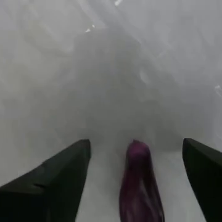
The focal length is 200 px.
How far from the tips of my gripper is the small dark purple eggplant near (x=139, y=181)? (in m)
0.018 meters.
